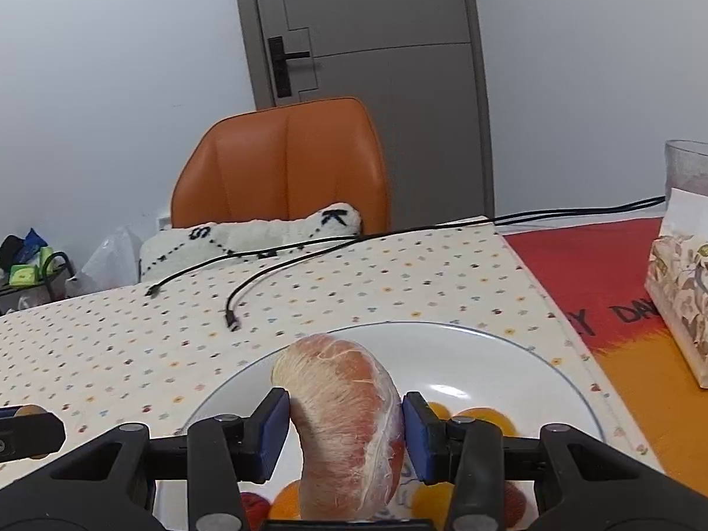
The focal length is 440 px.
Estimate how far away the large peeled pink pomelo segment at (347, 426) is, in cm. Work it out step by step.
Actual size: about 3.2 cm
Edge pixels: (299, 436), (401, 415)
Apparent size = sqrt((401 - 299)^2 + (436 - 415)^2) = 104 px
Distance = focal length * actual size / apparent size = 440 * 3.2 / 104 = 13.5 cm
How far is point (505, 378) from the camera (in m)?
0.23
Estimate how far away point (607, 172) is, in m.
0.90
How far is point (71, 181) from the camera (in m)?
1.57
